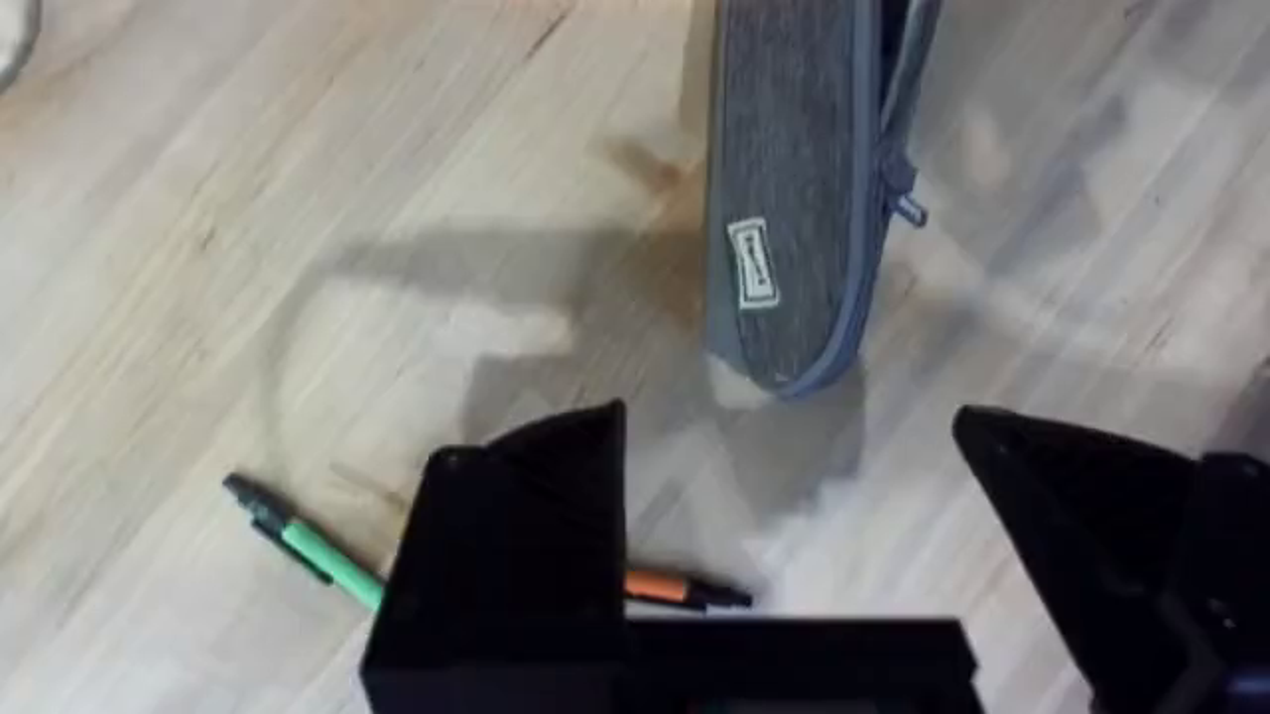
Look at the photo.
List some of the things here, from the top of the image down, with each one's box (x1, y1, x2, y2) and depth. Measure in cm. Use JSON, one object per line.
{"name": "gray pencil case", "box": [706, 0, 941, 397], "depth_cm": 26.4}
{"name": "green pen", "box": [222, 474, 383, 611], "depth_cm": 31.2}
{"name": "orange pen", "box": [625, 567, 752, 611], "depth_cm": 33.5}

